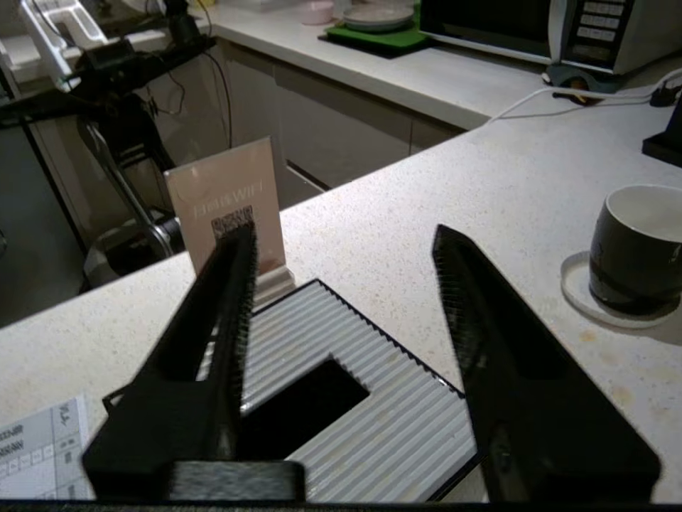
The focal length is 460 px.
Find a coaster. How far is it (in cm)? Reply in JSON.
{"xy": [576, 265], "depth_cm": 48.5}
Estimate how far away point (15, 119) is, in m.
1.10
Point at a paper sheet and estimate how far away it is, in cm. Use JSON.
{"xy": [17, 463], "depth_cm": 35.7}
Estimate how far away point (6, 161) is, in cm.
137.8
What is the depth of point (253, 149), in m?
0.41
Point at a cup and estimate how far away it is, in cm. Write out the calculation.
Location: (633, 271)
Edges: (633, 314), (675, 189)
Span in the image = sqrt((675 - 633)^2 + (314 - 189)^2) = 132 px
Real span: about 12.0 cm
Depth = focal length * real span / span in the image = 460 * 12.0 / 132 = 41.8 cm
